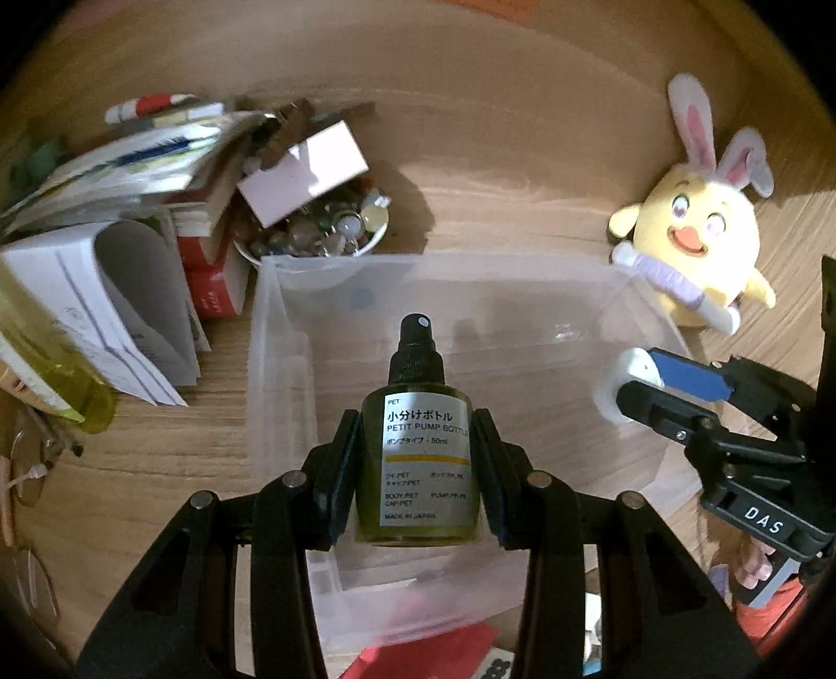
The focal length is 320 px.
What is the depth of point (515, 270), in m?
0.178
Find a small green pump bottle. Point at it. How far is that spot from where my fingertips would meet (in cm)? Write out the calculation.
Where the fingertips would meet: pixel (417, 421), depth ≈ 13.1 cm
Small green pump bottle: pixel (416, 489), depth ≈ 7.9 cm
Forward = object depth - fingertip depth = 7.9 - 13.1 = -5.2 cm
Right of the fingertips ≈ 0.0 cm
Down from the fingertips ≈ 0.5 cm
Straight-line distance = sqrt(forward^2 + right^2 + down^2) = sqrt((-5.2)^2 + 0.0^2 + 0.5^2) = 5.2 cm
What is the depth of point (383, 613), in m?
0.121
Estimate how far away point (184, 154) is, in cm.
9.1
